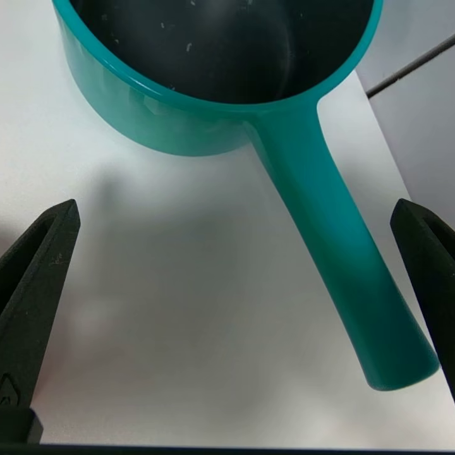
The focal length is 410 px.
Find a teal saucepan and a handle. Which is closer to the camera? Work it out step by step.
Teal saucepan: at (205, 73), depth: about 19.2 cm
Handle: at (393, 349), depth: about 10.8 cm
Compare the depths: 10.8 < 19.2
Closer to the camera: handle
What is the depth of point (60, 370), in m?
0.17
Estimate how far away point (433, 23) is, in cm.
16.7
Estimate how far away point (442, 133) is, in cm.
18.3
